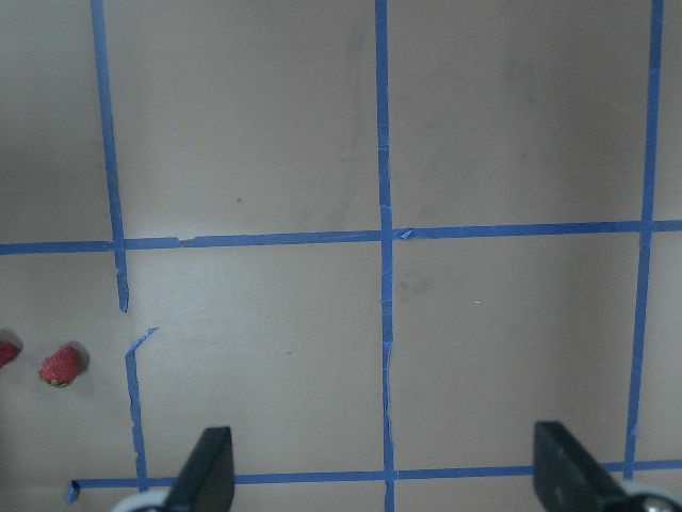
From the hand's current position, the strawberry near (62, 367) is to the left.
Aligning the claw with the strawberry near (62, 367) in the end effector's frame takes 0.267 m left and 0.070 m down.
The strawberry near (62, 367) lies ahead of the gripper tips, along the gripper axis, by 0.274 m.
